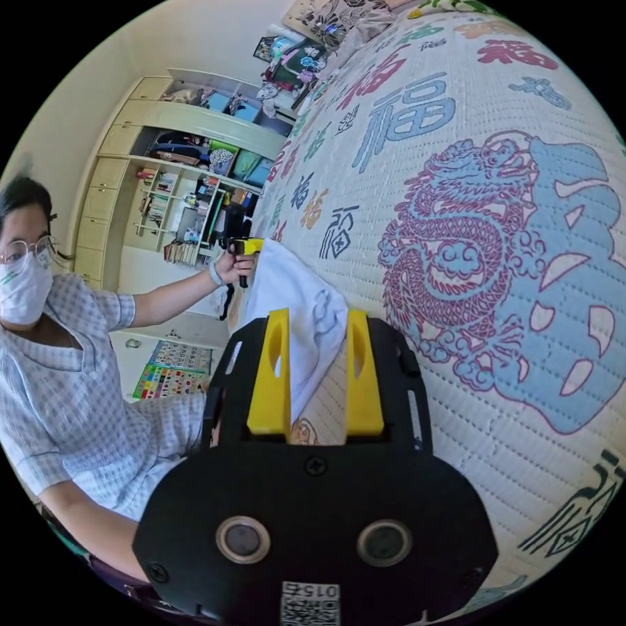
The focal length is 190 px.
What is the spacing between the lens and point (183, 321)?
2478 mm

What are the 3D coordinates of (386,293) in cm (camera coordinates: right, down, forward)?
(5.1, -1.4, 12.9)

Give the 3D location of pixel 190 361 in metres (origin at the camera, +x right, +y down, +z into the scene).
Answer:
(-1.336, 0.522, 1.837)

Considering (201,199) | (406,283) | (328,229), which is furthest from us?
(201,199)

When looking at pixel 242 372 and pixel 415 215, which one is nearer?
pixel 242 372

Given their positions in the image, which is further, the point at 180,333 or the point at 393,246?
the point at 180,333

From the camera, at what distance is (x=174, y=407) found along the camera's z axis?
45.5 cm

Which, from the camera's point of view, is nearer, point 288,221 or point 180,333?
point 288,221

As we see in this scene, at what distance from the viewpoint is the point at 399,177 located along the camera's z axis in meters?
0.131

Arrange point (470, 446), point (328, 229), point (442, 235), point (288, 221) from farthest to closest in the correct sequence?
point (288, 221)
point (328, 229)
point (442, 235)
point (470, 446)

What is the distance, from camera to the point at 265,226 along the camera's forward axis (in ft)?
1.792

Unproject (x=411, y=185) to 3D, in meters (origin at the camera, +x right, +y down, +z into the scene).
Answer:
(0.075, -0.098, 0.119)

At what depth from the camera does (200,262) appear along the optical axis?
7.482 feet

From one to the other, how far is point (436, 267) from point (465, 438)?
0.095m

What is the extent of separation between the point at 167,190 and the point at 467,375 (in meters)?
3.148

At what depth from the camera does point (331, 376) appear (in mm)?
166

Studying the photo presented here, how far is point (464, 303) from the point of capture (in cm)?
8.3

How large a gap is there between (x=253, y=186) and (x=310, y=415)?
2.635m

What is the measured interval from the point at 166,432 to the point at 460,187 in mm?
720

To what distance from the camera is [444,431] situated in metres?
0.078

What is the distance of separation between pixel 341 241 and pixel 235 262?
349 mm

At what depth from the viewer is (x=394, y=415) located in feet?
0.200

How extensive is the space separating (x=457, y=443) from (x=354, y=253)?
0.518 feet
